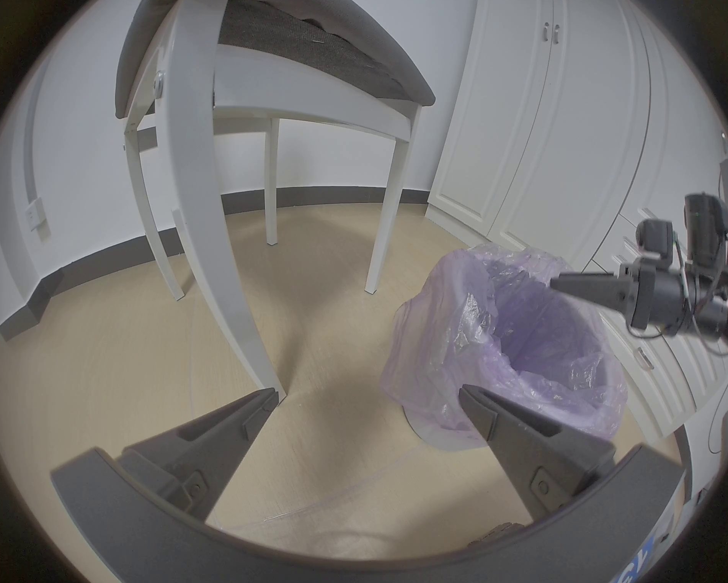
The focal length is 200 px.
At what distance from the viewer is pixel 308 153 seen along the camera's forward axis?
0.76 m

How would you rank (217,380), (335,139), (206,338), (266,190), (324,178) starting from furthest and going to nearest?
(324,178)
(335,139)
(266,190)
(206,338)
(217,380)

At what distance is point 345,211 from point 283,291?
60.9 centimetres

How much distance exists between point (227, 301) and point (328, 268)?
0.43 metres

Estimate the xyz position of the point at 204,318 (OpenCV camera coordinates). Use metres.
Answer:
(-0.351, 0.058, 0.361)

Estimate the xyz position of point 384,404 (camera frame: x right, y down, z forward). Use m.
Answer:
(0.036, 0.191, 0.307)

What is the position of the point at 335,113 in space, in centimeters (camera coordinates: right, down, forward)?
(-2.3, -14.5, 12.7)

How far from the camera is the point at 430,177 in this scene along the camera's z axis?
45.14 inches

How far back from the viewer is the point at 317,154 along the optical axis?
0.77 m

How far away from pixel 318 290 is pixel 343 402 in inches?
10.75

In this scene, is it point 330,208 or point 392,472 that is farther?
point 330,208

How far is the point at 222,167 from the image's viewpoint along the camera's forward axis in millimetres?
611

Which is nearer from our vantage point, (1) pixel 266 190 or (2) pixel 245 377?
(2) pixel 245 377

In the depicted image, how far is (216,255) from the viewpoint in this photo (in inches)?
4.16

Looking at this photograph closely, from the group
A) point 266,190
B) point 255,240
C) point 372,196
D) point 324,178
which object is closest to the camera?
point 266,190

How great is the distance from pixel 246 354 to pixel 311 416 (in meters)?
0.17

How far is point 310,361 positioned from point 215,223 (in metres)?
0.30

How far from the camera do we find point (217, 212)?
9.3 cm

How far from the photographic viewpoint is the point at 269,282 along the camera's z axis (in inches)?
18.79

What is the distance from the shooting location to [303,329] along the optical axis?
0.39 m

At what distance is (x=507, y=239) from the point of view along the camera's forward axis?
68.2 centimetres

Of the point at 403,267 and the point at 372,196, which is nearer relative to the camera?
the point at 403,267

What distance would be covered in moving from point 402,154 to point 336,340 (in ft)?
1.21
